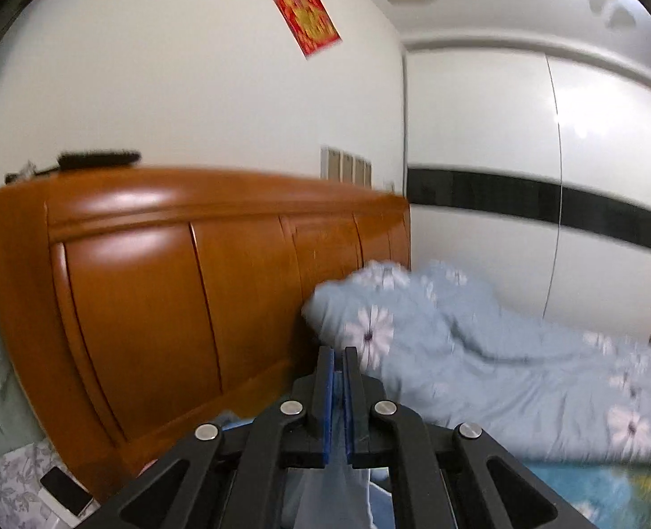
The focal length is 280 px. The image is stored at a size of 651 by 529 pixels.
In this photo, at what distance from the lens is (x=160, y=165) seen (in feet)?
1.679

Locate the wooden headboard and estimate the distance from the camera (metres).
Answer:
[173,288], 0.453 metres

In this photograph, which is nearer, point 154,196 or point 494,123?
point 154,196

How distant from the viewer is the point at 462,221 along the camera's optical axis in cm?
156.7

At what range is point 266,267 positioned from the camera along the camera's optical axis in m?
0.637

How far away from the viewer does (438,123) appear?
1538 millimetres

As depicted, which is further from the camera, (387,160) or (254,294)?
(387,160)

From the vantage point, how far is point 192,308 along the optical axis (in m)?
0.484

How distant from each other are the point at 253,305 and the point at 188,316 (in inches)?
6.43

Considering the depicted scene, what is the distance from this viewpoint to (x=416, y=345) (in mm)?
654

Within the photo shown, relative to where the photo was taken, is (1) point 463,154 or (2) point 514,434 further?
(1) point 463,154

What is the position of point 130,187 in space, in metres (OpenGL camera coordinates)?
(-0.355, 0.145, -0.395)

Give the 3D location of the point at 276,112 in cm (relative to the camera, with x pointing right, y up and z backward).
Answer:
(-16.0, 48.7, -77.4)

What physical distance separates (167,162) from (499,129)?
175.3cm

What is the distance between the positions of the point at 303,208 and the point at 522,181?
4.602 feet

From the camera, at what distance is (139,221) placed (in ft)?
1.326

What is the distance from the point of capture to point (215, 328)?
51.9 centimetres

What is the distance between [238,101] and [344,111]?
577 mm

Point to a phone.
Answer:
(68, 496)
